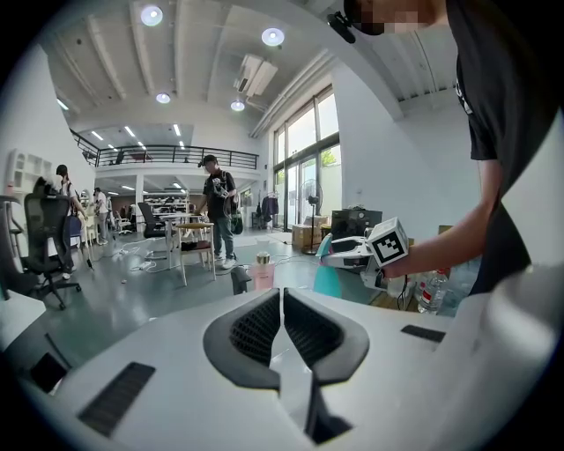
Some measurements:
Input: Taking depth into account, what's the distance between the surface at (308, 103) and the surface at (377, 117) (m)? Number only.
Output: 3.11
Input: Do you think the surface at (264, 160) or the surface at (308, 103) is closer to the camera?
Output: surface at (308, 103)
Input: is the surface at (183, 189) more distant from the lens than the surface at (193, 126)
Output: Yes.
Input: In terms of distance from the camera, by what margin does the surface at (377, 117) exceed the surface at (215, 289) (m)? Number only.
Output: 0.49
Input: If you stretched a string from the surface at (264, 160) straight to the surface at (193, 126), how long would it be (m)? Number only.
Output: 3.92
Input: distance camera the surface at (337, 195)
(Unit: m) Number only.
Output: 3.26
